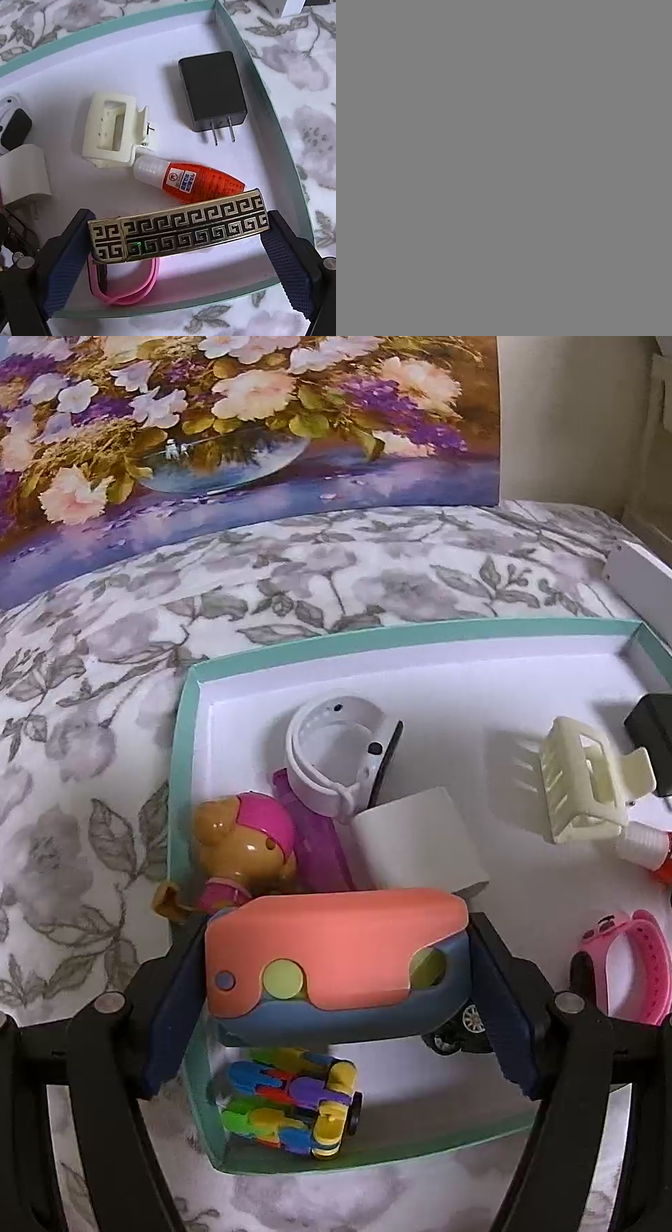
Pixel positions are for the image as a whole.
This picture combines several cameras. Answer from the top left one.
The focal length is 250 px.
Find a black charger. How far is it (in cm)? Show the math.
Pixel: (212, 91)
Edges: (186, 99), (242, 87)
Size in pixels = sqrt((242 - 186)^2 + (99 - 87)^2) = 57 px
Physical size: about 4.0 cm
Depth = focal length * physical size / size in pixels = 250 * 4.0 / 57 = 17.5 cm
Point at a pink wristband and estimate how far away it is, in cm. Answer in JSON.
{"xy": [127, 284], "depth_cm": 15.9}
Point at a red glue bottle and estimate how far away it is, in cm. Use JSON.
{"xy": [192, 179], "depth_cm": 15.8}
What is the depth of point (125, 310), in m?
0.136
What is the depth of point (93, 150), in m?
0.162
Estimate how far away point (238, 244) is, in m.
0.161
